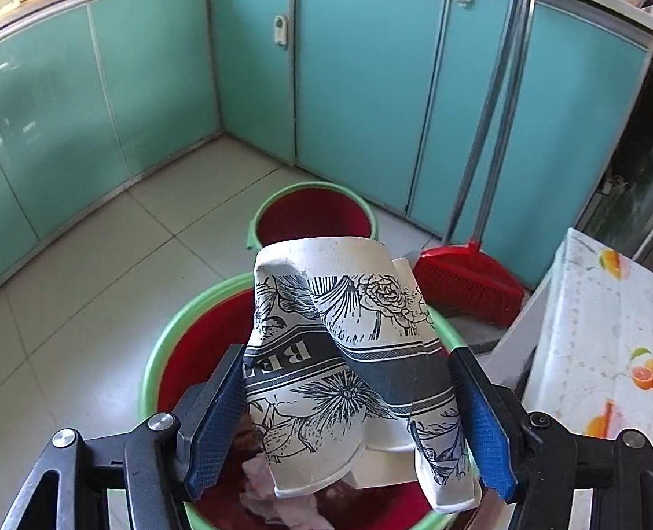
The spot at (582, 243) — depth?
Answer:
37.6 centimetres
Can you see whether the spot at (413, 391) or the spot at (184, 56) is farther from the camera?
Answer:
the spot at (184, 56)
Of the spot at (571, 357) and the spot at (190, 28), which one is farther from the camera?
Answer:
the spot at (190, 28)
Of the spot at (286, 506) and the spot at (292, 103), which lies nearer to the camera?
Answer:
the spot at (286, 506)
